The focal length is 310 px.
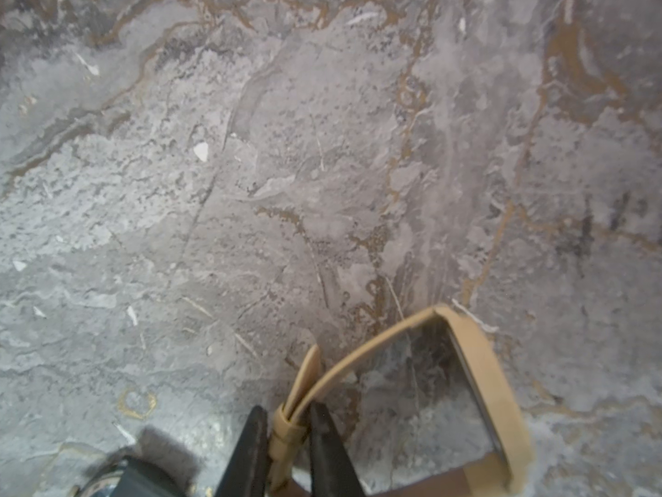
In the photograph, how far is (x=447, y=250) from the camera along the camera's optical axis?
0.109m

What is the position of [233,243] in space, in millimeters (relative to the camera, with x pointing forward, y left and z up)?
(104, 35, 2)

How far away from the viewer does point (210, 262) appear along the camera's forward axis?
0.340 feet

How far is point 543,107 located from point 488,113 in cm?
1.8

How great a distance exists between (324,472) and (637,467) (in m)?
0.114

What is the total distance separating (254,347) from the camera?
10.6 cm

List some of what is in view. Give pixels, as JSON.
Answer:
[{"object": "tan watch", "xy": [492, 386]}]

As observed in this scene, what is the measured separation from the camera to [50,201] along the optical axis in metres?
0.099

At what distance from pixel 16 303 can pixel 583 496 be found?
0.683 ft

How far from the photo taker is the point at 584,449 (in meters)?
0.114

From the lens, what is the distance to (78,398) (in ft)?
0.334

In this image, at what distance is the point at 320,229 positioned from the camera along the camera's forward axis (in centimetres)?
10.6

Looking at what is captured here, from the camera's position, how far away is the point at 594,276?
11.3 cm

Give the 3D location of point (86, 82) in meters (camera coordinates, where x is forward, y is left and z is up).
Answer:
(0.098, 0.087, 0.055)
